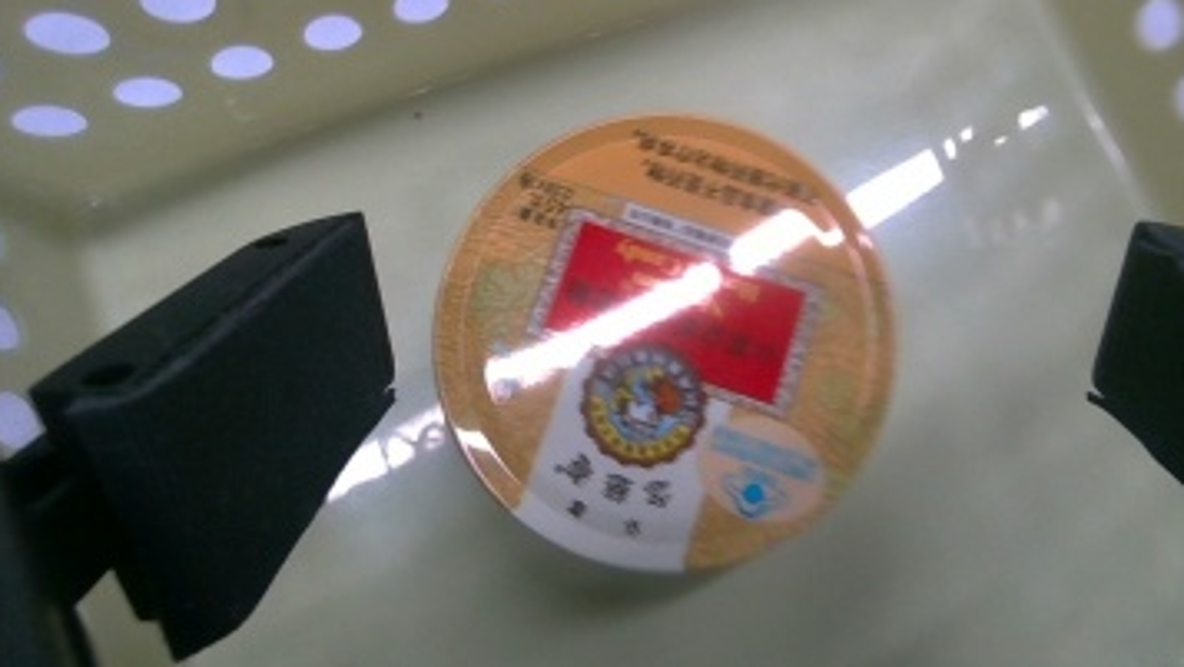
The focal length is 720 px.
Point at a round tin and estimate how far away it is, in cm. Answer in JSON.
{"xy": [664, 330], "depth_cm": 10.7}
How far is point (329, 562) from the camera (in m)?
0.12
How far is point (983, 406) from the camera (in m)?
0.13
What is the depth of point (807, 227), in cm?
11.2
